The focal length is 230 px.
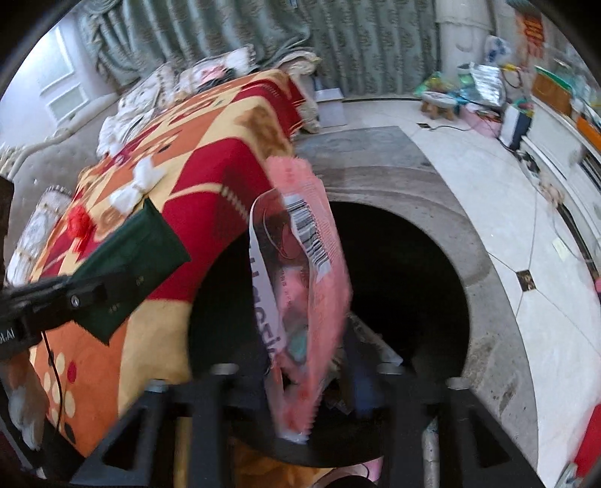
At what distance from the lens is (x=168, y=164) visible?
0.316 m

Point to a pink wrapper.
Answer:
(304, 285)

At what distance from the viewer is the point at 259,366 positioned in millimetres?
78

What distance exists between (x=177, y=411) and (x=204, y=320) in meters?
0.114

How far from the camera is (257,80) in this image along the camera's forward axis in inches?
23.62

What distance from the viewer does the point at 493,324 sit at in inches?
19.43

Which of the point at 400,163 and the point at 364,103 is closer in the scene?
the point at 400,163

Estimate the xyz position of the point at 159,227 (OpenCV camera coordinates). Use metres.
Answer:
(-0.080, -0.022, 0.111)

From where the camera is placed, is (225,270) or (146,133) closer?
(225,270)

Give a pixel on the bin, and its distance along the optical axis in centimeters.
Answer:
[424, 270], 16.2 centimeters

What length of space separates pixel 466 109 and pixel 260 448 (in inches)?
74.47

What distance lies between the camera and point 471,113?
97.9cm

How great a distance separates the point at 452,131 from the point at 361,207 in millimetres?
1480

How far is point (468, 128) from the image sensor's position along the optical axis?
3.450ft

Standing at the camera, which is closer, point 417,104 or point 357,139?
point 357,139

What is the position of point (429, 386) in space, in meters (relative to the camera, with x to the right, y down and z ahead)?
(0.044, 0.042, 0.064)

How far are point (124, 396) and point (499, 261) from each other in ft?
3.103

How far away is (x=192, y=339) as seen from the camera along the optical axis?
15.1 cm

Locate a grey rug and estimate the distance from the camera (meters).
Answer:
(375,158), 0.975 meters

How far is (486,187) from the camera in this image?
76.3 cm
